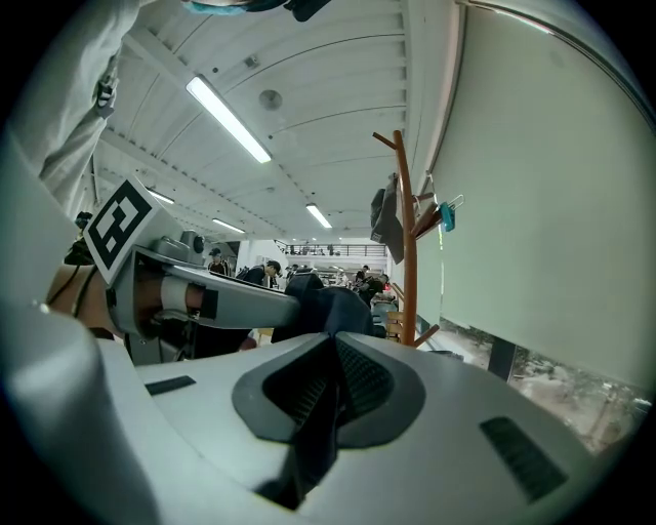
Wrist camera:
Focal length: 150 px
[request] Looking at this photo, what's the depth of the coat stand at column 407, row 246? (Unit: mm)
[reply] ~363 mm
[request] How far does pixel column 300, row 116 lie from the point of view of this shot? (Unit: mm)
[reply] ~1312 mm
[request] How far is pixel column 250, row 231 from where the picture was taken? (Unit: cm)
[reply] ~499.6 cm
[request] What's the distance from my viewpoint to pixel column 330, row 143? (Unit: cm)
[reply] ~168.2 cm
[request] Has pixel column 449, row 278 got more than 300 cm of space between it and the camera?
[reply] No
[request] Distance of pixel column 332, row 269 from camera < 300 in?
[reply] Yes
